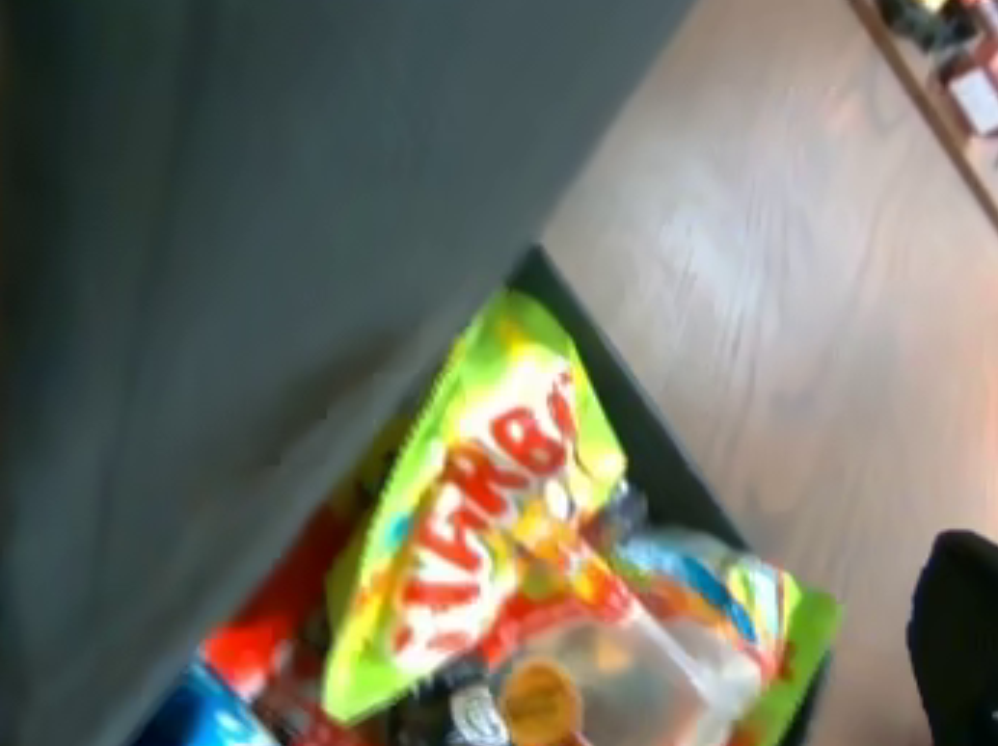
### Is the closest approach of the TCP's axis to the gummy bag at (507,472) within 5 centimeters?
nope

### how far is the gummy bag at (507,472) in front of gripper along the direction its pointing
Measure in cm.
About 12.0 centimeters, forward only.

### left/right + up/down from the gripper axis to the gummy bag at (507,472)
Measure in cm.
It's 1.0 centimeters right and 8.6 centimeters down.

